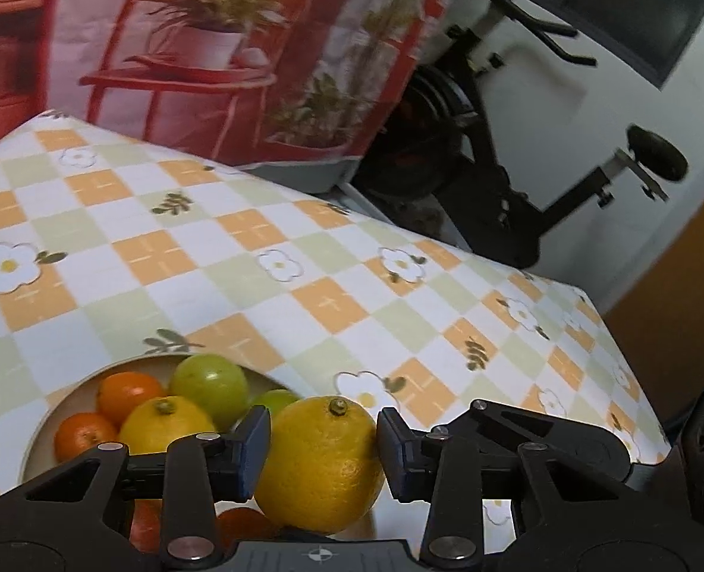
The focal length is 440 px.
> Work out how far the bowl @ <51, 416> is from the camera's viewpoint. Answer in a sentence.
The camera sees the bowl @ <51, 416> at a depth of 0.188 metres.
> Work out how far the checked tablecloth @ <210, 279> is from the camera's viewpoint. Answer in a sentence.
The camera sees the checked tablecloth @ <210, 279> at a depth of 0.352 metres.
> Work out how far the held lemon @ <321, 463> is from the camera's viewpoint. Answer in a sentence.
The camera sees the held lemon @ <321, 463> at a depth of 0.139 metres.
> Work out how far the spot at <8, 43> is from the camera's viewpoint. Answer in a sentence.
The camera sees the spot at <8, 43> at a depth of 0.429 metres.
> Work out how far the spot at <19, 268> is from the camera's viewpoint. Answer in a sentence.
The camera sees the spot at <19, 268> at a depth of 0.266 metres.
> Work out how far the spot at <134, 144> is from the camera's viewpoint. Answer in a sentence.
The camera sees the spot at <134, 144> at a depth of 0.449 metres.
